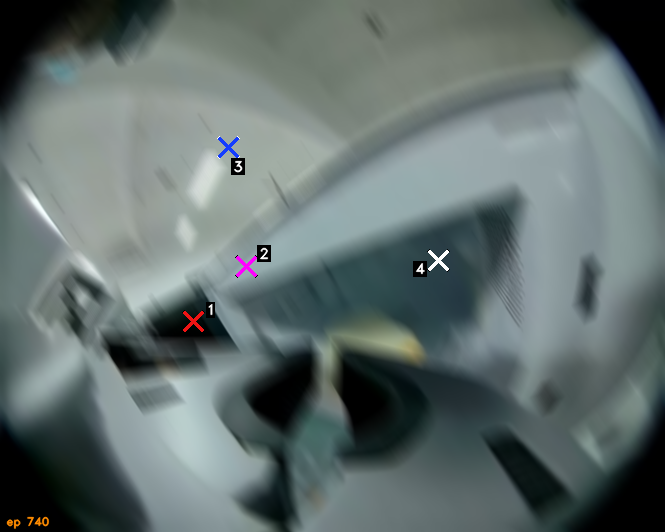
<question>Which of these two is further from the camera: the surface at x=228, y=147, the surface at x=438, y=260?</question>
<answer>The surface at x=228, y=147</answer>
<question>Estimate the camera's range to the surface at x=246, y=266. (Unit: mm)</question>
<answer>109 mm</answer>
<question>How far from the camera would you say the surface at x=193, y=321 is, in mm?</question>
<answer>165 mm</answer>
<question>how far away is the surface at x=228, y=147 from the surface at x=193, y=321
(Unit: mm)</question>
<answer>3650 mm</answer>
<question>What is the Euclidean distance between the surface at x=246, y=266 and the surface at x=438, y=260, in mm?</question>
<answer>317 mm</answer>
